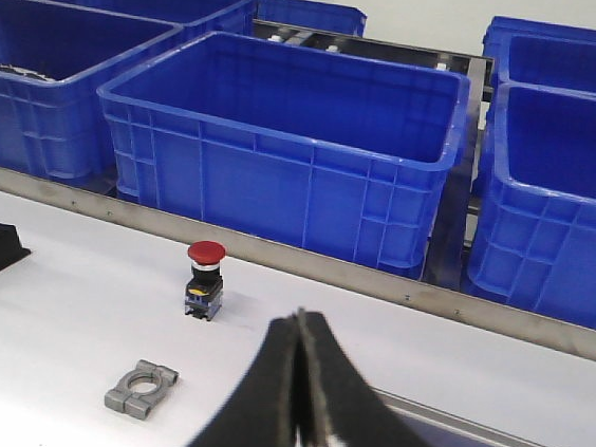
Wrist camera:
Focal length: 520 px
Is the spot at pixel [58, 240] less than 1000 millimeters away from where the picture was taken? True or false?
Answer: true
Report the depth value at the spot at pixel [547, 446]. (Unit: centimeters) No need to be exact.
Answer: Its depth is about 44 centimeters.
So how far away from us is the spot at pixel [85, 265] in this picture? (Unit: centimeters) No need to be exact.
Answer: That's 59 centimeters.
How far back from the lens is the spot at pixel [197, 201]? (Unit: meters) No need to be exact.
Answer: 0.63 meters, roughly.
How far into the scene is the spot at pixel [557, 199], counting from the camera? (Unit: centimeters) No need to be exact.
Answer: Depth: 47 centimeters.
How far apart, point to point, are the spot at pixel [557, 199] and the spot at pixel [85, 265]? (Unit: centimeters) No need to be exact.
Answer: My estimate is 49 centimeters.
